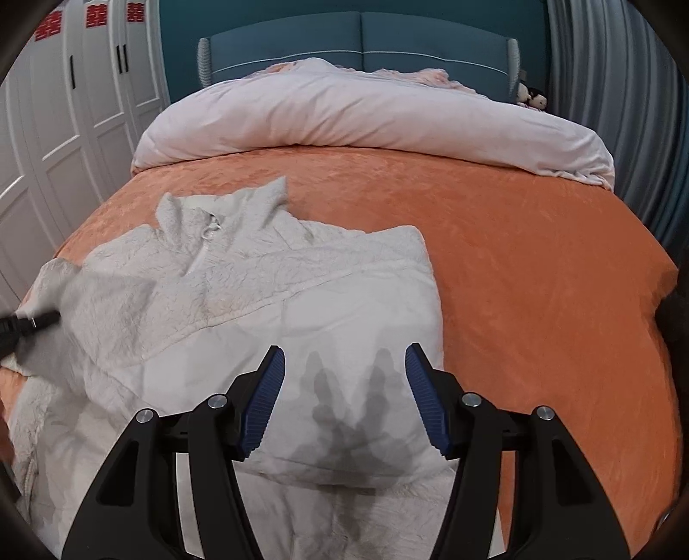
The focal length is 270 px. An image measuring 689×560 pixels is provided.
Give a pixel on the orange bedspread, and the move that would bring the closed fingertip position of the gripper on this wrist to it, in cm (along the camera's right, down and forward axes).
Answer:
(538, 267), offset (25.1, -5.2, 15.1)

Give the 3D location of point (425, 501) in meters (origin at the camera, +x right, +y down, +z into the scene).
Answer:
(0.046, 0.127, 0.106)

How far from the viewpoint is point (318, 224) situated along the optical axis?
30.5 cm

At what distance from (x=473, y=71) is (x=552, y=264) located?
55.90 inches

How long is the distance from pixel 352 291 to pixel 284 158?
0.515 meters

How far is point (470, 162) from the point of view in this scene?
1.809ft

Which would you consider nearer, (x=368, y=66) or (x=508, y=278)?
(x=508, y=278)

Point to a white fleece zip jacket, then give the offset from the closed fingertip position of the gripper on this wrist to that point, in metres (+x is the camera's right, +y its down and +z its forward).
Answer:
(301,301), offset (-0.033, -0.021, 0.060)

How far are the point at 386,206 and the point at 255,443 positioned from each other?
14.37 inches

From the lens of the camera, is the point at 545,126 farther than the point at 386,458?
Yes

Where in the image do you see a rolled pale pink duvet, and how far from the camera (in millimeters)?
(366, 120), 542 millimeters

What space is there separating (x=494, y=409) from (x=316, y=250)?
0.185 m

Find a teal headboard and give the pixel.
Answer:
[357,43]

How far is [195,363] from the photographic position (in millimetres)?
163

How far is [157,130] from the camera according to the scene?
0.606 m

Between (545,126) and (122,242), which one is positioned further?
(545,126)

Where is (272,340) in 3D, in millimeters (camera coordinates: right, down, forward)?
(-50, 42, 171)

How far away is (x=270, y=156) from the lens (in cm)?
60.5

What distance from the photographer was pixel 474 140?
514 mm

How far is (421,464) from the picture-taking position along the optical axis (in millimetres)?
116

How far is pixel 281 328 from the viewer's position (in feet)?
0.580
